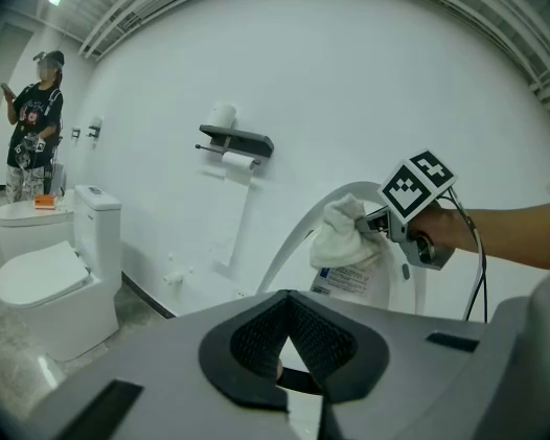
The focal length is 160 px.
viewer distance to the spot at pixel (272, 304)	3.7 inches
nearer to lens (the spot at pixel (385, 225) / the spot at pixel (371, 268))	the spot at pixel (385, 225)
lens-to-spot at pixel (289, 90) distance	20.2 inches
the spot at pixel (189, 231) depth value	26.6 inches
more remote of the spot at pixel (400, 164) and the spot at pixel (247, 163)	the spot at pixel (247, 163)
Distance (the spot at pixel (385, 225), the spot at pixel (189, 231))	28.7 inches
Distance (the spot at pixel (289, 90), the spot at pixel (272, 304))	27.8 inches
